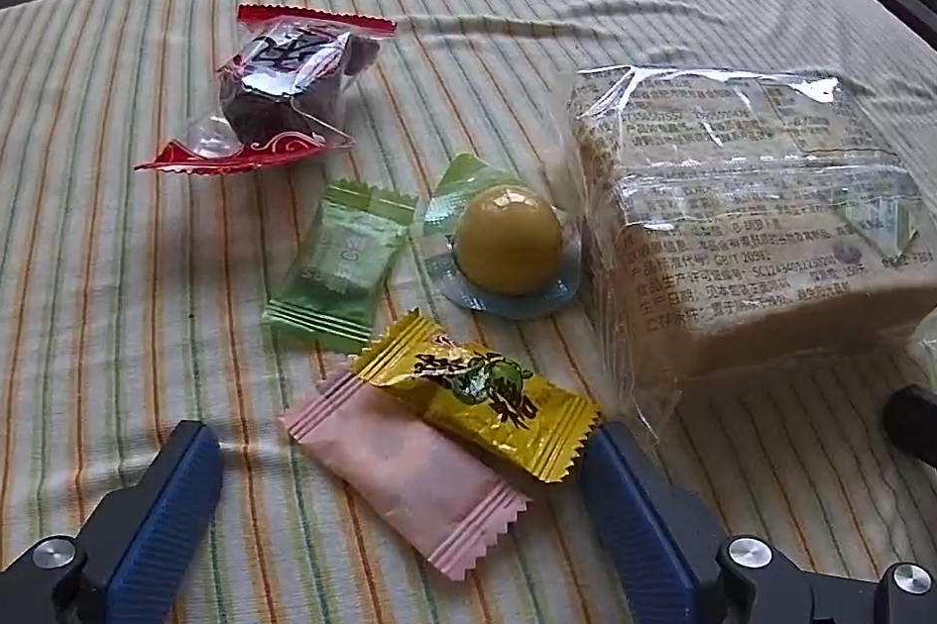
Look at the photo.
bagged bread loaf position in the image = column 743, row 227
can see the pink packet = Yes.
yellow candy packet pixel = column 480, row 395
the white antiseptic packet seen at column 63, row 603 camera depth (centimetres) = Not in view.
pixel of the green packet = column 341, row 266
